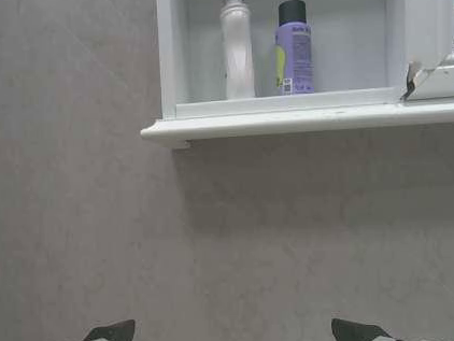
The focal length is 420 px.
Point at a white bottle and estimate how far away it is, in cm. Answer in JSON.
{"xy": [236, 12], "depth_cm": 49.6}
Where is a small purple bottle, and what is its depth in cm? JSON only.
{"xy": [293, 36], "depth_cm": 49.1}
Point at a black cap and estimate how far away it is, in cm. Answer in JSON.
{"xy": [293, 10], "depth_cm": 49.2}
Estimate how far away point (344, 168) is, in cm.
55.5
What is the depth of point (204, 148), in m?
0.584
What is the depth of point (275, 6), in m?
0.554
